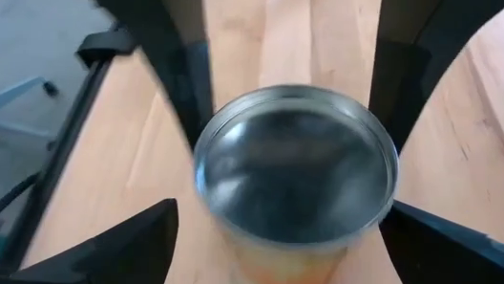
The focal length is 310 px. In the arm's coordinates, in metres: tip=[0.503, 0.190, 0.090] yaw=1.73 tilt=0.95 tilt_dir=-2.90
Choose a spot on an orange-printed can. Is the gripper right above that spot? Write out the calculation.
Orange-printed can: pixel (297, 156)
Going straight down, the gripper lands at: (288, 274)
Gap right in the image ≈ 0.006 m
Gap up in the image ≈ 0.009 m
Image right, in the arm's axes = (cos(yaw), sin(yaw)) = (cos(1.73), sin(1.73)) = (-0.159, 0.987)
Image up, in the arm's axes = (-sin(yaw), cos(yaw)) = (-0.987, -0.159)
Move = gap right × image right + gap up × image up = 0.006 × (-0.159, 0.987) + 0.009 × (-0.987, -0.159) = (-0.010, 0.004) m
Target = tip + move = (0.503, 0.190) + (-0.010, 0.004) = (0.493, 0.194) m
Length of the move = √((-0.010)² + 0.004²) = 0.011 m
Lined up (within 0.02 m)? 0.011 < 0.02, so yes
